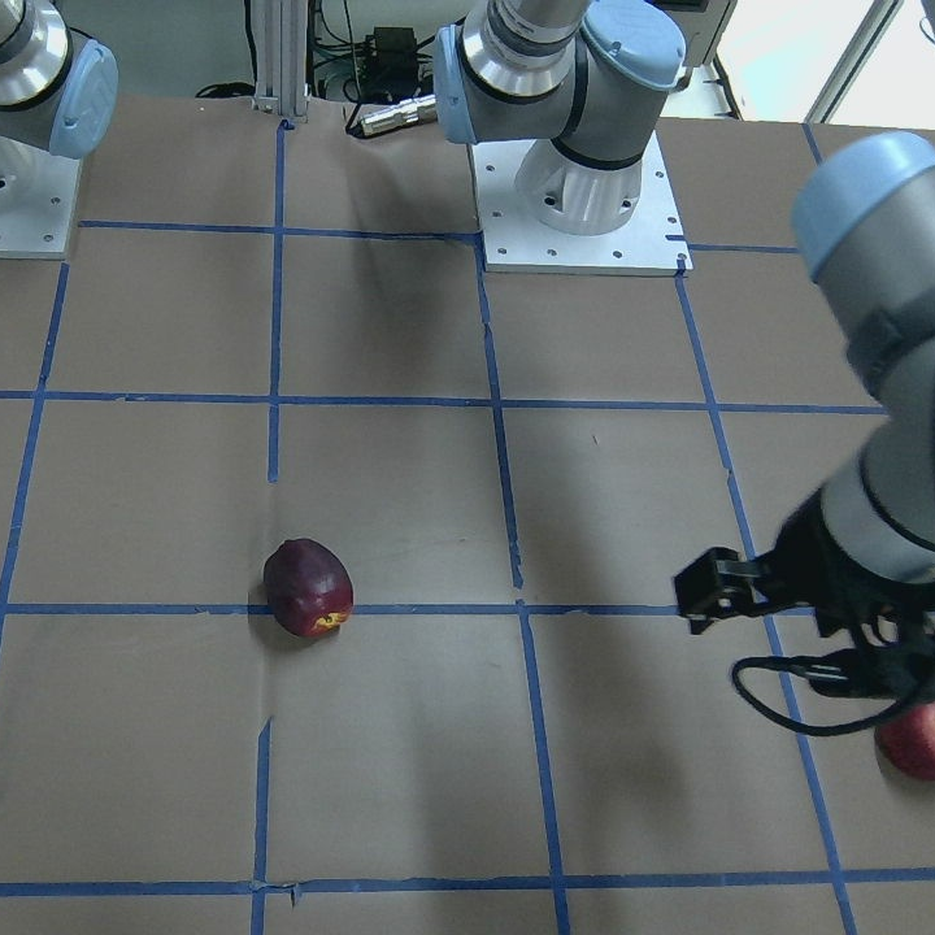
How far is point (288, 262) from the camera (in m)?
1.07
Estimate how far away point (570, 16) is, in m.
0.80
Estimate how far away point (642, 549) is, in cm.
90.2
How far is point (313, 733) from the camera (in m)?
0.80
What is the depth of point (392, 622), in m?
0.85
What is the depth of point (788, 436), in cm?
98.2
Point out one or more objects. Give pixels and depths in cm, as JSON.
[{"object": "aluminium frame post", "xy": [282, 25], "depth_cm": 108.8}]
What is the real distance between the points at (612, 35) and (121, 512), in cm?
69.2
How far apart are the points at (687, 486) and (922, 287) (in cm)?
54.6
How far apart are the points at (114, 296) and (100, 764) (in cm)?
52.3
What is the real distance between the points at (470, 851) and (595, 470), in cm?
40.2
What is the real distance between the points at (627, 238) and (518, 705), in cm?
59.7
